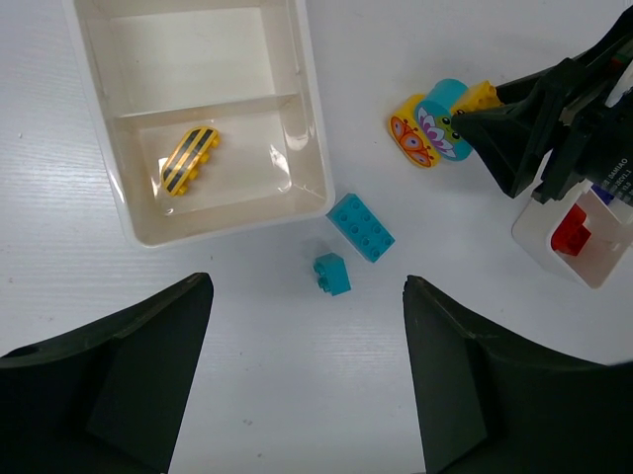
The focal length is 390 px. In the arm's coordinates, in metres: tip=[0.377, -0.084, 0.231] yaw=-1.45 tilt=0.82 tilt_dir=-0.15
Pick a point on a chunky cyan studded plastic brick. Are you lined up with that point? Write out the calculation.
Chunky cyan studded plastic brick: at (350, 214)
Spot straight below the gripper: (244, 236)
Gap right in the image ≈ 0.095 m
Gap up in the image ≈ 0.021 m
Image right, in the arm's axes = (cos(yaw), sin(yaw)) = (cos(-1.45), sin(-1.45)) = (0.121, -0.993)
Image up, in the arm's axes = (-sin(yaw), cos(yaw)) = (0.993, 0.121)
Move = gap right × image right + gap up × image up = 0.095 × (0.121, -0.993) + 0.021 × (0.993, 0.121) = (0.032, -0.092) m
Target = tip + move = (0.377, -0.084) + (0.032, -0.092) = (0.409, -0.176) m
Distance to move = √(0.032² + (-0.092)²) = 0.097 m
Lined up (within 0.02 m)? 0.097 ≥ 0.02, so no
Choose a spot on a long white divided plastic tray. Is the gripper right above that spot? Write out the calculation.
Long white divided plastic tray: at (170, 66)
Spot straight below the gripper: (244, 236)
Gap right in the image ≈ -0.061 m
Gap up in the image ≈ 0.143 m
Image right, in the arm's axes = (cos(yaw), sin(yaw)) = (cos(-1.45), sin(-1.45)) = (0.121, -0.993)
Image up, in the arm's axes = (-sin(yaw), cos(yaw)) = (0.993, 0.121)
Move = gap right × image right + gap up × image up = -0.061 × (0.121, -0.993) + 0.143 × (0.993, 0.121) = (0.135, 0.078) m
Target = tip + move = (0.377, -0.084) + (0.135, 0.078) = (0.512, -0.006) m
Distance to move = √(0.135² + 0.078²) = 0.156 m
Lined up (within 0.02 m)? 0.156 ≥ 0.02, so no
